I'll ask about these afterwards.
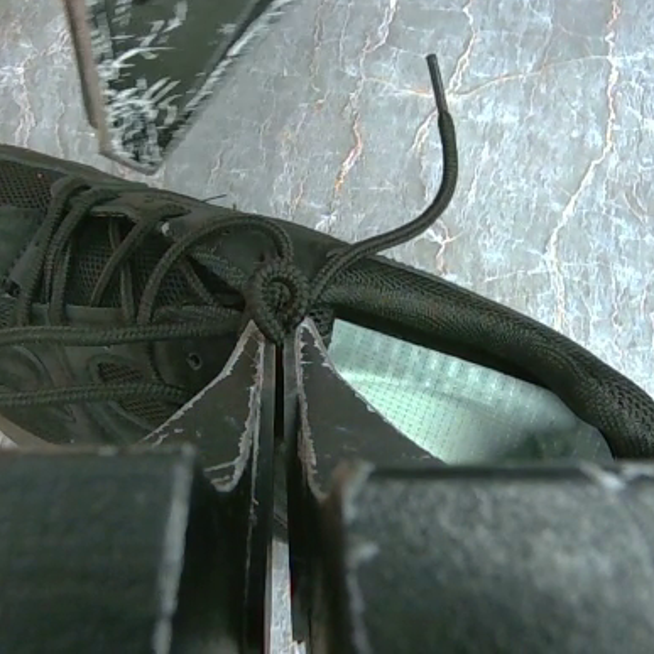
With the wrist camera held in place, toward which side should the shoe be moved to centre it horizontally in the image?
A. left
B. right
B
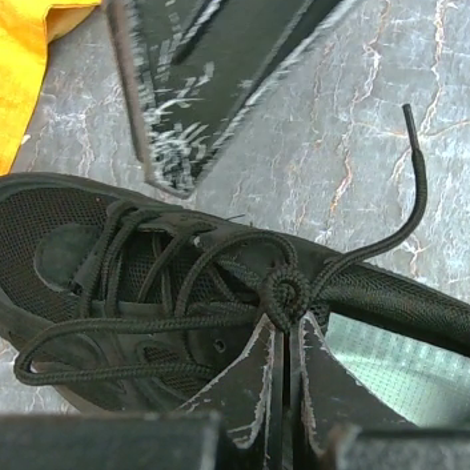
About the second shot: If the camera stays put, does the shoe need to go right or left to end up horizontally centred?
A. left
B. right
B
